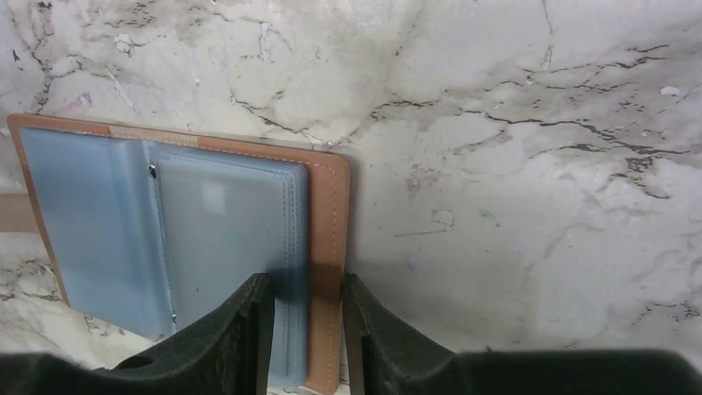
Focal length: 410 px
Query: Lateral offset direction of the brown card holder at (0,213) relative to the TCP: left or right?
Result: left
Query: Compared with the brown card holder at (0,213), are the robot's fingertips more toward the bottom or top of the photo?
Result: bottom
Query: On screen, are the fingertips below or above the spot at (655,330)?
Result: above
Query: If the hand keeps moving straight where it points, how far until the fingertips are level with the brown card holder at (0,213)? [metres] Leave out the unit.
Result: 0.064
